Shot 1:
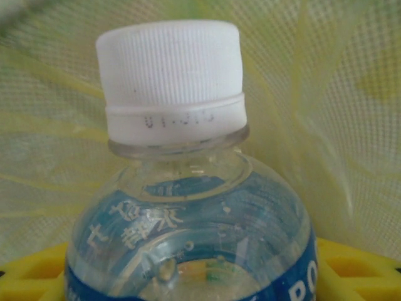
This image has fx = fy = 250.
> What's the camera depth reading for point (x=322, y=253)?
Approximately 0.071 m.
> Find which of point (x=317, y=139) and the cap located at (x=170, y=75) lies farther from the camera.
Point (x=317, y=139).
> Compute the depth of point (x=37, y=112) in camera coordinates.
Approximately 0.129 m.
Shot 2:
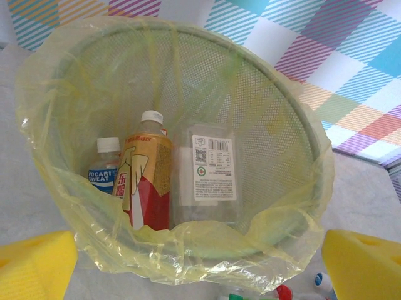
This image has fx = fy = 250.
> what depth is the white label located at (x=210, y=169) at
Approximately 0.317 m.
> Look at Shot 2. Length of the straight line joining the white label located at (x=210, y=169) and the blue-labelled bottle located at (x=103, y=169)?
Approximately 0.144 m.
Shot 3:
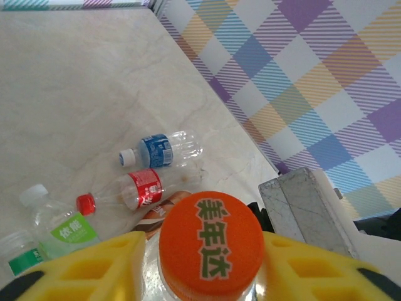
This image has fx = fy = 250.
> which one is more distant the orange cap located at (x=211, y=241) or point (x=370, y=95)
Point (x=370, y=95).
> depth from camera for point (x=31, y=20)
Approximately 0.492 m.
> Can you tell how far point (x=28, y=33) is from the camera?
Approximately 0.475 m.
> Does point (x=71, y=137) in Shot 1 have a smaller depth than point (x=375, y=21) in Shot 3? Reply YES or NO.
YES.
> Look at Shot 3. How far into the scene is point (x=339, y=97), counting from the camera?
Approximately 0.620 m.
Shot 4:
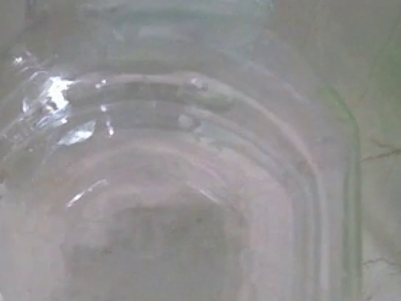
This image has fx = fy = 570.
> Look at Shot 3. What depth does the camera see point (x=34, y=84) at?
Approximately 0.436 m.
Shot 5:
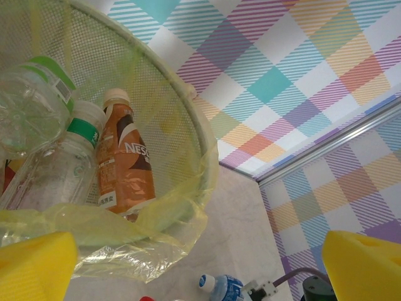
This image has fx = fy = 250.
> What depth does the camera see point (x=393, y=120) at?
Approximately 0.758 m.
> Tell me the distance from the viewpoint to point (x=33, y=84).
Approximately 0.174 m.
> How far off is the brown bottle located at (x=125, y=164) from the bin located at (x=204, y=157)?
Approximately 0.082 m.
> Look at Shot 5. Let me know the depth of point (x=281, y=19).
Approximately 0.491 m.
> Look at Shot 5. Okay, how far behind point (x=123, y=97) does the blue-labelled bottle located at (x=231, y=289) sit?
Approximately 0.190 m.
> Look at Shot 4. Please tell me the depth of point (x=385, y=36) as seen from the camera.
Approximately 0.155 m.
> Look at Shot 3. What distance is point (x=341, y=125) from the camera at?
Approximately 0.647 m.
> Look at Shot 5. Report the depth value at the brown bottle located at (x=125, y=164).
Approximately 0.244 m.
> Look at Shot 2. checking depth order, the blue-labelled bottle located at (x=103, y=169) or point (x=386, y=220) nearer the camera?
The blue-labelled bottle located at (x=103, y=169).
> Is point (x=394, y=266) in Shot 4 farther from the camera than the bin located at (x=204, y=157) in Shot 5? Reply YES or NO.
NO.
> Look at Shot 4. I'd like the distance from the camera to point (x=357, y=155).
Approximately 0.148 m.
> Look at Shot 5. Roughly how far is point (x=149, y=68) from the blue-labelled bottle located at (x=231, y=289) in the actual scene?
Approximately 0.448 m.
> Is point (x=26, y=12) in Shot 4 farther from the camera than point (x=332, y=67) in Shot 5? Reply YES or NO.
NO.
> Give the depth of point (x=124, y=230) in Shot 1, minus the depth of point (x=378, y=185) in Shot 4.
-0.085 m.
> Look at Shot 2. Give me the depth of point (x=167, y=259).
Approximately 0.144 m.
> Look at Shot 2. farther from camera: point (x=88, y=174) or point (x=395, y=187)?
Point (x=395, y=187).
